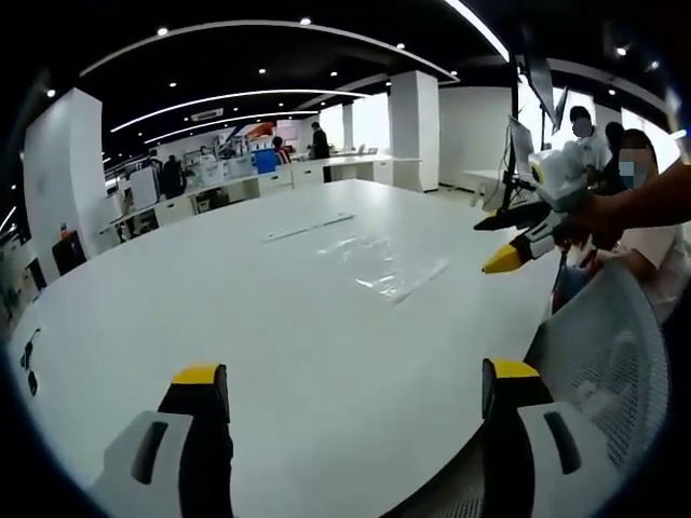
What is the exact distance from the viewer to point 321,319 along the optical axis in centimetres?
31.1

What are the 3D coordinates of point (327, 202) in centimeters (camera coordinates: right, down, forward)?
(-9.3, -22.8, 88.9)

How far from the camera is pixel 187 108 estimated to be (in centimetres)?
367.5

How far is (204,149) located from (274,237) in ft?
21.099

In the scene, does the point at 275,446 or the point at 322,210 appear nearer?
the point at 275,446

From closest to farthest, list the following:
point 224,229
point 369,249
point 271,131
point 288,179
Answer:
1. point 369,249
2. point 224,229
3. point 288,179
4. point 271,131

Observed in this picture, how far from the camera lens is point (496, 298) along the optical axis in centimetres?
32.3

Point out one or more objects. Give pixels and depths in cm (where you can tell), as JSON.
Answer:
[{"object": "clear plastic zip bag", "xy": [380, 266]}, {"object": "thin flat strip", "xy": [308, 229], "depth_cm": 62.6}, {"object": "white table", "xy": [216, 302], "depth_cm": 34.4}]

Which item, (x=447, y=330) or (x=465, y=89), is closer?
(x=447, y=330)

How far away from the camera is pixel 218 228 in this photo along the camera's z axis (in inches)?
27.59

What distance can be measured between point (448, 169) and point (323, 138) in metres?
2.894

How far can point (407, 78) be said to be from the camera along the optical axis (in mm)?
3564

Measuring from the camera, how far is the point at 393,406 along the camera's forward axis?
0.191 meters

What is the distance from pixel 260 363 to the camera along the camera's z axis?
0.241 m

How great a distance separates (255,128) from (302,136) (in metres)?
1.539

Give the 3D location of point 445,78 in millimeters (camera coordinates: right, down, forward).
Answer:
(2158, -4140, 3636)

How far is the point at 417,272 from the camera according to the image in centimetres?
41.0

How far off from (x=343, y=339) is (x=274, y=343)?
90mm
